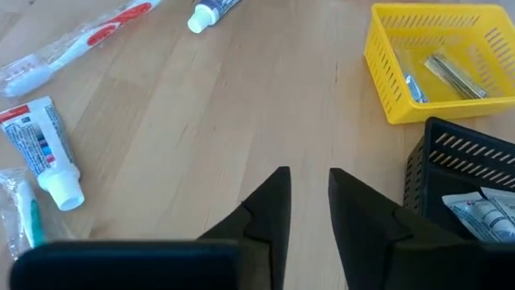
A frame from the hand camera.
If the gripper was sweeping leftward in the camera view to line up with the white tube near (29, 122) and stopped now, which describes its error, overshot or stopped short?
A. stopped short
B. overshot
Answer: A
Between the white tube and the image centre, which has the smaller pixel x-coordinate, the centre or the object?
A. the object
B. the centre
Answer: A
